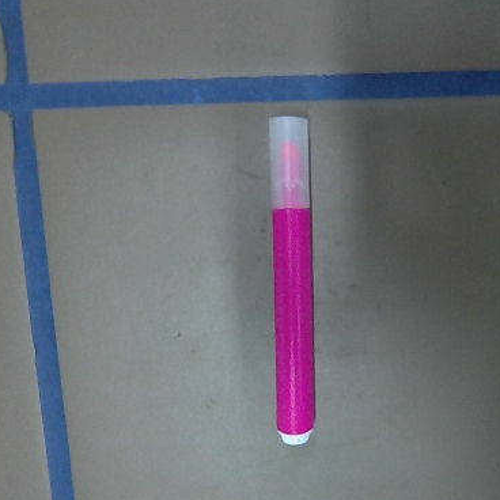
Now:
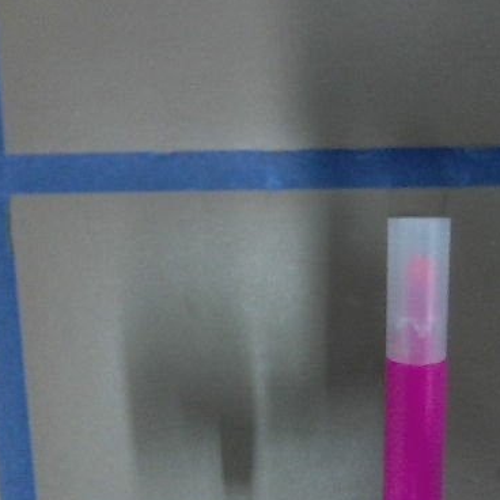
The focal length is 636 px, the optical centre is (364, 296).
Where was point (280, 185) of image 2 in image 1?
[203, 101]
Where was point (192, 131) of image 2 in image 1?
[146, 67]
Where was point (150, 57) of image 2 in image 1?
[119, 20]
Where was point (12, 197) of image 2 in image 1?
[34, 111]
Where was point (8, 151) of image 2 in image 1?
[31, 81]
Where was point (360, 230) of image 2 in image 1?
[255, 129]
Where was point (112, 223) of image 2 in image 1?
[97, 127]
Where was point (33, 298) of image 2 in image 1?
[48, 177]
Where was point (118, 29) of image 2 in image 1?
[99, 3]
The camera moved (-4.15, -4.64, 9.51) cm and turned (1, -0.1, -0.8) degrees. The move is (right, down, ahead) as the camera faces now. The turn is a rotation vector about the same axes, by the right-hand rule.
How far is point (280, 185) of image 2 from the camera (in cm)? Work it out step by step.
Same point in image 1: (203, 101)
Lens distortion: small
Without the rotation = (203, 101) rotated by (-1, 0.1, 0.8) degrees = (208, 111)
Shift in y = 111 - 185 = -74 px
Pixels from centre = 111 - 296 = -185 px
Depth = (focal length × move down - pixels from centre × move ahead) / shift = (636 × (-4.64) - (-185) × 9.51) / (-74) = (-2951.04 - (-1759.35)) / (-74) = -1191.69 / (-74) = 16.1 cm
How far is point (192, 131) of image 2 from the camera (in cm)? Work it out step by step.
Same point in image 1: (146, 67)
Lens distortion: small
Without the rotation = (146, 67) rotated by (-1, 0.1, 0.8) degrees = (152, 77)
Shift in y = 77 - 131 = -54 px
Pixels from centre = 77 - 296 = -219 px
Depth = (focal length × move down - pixels from centre × move ahead) / shift = (636 × (-4.64) - (-219) × 9.51) / (-54) = (-2951.04 - (-2082.69)) / (-54) = -868.35 / (-54) = 16.1 cm
